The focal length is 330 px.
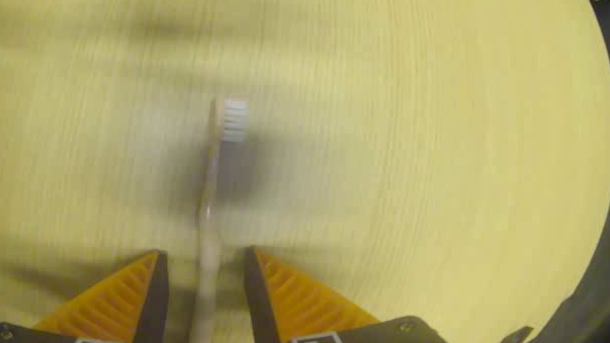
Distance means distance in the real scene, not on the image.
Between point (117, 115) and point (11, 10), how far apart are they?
0.319ft

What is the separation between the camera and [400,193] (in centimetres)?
16.7

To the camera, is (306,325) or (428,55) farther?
(428,55)

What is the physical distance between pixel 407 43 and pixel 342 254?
0.132m

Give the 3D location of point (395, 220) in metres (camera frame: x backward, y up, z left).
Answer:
(-0.166, -0.030, -0.049)

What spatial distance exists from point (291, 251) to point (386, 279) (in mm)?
62

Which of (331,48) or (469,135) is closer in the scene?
(331,48)

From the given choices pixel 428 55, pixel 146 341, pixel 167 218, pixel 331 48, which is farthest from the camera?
pixel 428 55

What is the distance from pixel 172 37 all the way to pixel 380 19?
0.115 m

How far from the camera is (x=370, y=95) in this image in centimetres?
15.9

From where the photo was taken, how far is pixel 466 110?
0.598 ft

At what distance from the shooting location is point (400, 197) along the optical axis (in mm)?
167

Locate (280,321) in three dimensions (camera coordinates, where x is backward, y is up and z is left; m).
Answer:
(-0.097, -0.056, 0.004)

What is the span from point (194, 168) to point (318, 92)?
7.0cm

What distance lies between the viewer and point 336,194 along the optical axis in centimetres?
15.5

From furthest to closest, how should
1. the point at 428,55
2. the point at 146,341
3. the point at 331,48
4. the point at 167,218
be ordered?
the point at 428,55 → the point at 331,48 → the point at 167,218 → the point at 146,341

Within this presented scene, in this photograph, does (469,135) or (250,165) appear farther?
(469,135)

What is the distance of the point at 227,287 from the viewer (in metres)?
0.141

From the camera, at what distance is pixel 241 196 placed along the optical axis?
5.53 inches

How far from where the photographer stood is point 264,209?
14.4cm

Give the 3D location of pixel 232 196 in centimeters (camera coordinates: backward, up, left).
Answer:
(-13.9, -1.3, 3.1)

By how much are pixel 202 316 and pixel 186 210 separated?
5.9cm

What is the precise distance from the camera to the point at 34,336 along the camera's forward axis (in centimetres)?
5.6
